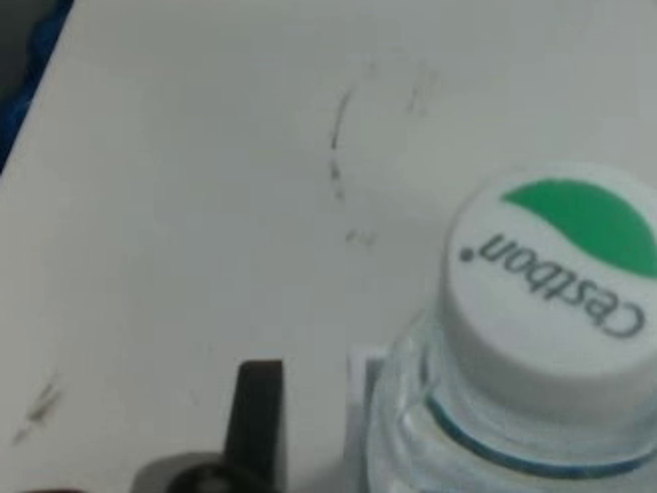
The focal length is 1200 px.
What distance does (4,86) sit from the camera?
75.9 centimetres

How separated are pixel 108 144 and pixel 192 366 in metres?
0.087

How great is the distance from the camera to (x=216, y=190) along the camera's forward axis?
1.273 feet

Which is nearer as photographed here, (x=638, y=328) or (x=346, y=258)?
(x=638, y=328)

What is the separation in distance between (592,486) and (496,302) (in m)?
0.038

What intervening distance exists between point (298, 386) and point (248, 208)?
0.063m

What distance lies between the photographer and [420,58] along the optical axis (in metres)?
0.401

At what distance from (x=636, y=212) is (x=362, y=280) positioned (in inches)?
8.60

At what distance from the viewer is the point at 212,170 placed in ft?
1.285

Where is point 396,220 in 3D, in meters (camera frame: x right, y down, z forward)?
(0.021, -0.008, 0.375)

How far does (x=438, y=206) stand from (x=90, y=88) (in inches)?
5.07

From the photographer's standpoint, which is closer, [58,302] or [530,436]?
[530,436]

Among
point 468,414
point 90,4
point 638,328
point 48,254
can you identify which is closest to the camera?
point 638,328

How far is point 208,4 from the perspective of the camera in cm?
42.3

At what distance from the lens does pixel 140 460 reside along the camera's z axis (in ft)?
1.148

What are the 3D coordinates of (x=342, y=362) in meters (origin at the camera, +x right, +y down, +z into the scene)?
(0.004, 0.034, 0.356)

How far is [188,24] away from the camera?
1.378ft

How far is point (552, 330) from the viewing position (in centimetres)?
14.7

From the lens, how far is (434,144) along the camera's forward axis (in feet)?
1.264

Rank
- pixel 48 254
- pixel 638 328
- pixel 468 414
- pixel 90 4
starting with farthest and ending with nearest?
pixel 90 4 → pixel 48 254 → pixel 468 414 → pixel 638 328

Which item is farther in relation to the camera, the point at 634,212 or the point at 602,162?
the point at 602,162

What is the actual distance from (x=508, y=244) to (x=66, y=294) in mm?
249

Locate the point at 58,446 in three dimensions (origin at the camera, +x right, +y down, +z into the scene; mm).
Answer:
(-78, 57, 355)
